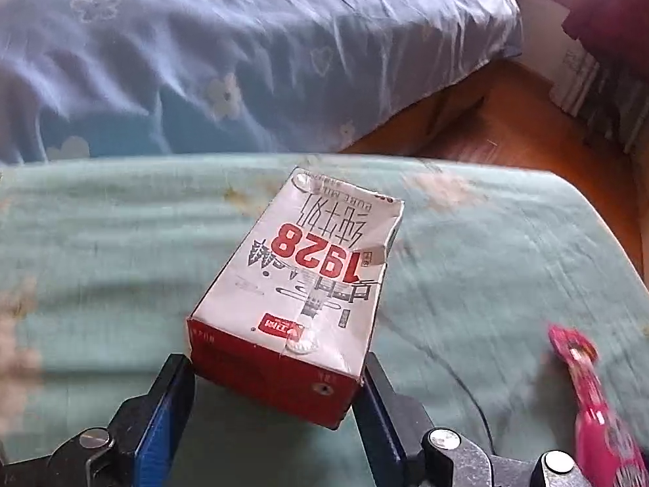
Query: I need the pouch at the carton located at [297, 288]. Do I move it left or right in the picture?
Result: left
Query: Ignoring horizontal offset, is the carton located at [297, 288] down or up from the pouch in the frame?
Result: up
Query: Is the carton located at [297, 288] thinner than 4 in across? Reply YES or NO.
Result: YES
